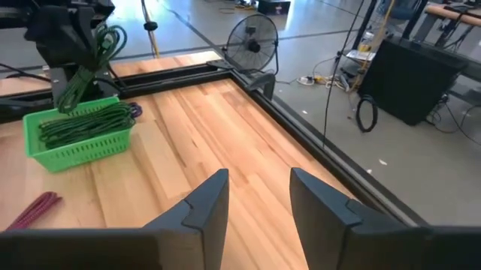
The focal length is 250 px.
The gap from the gripper tips to the green basket at (x=65, y=157) is around 15.7 inches.
Compared with the jaws, the red strap at (x=47, y=199) is off to the left.
In the gripper frame, the vertical correction needed to align with the red strap at (x=47, y=199) is 6.2 inches down.
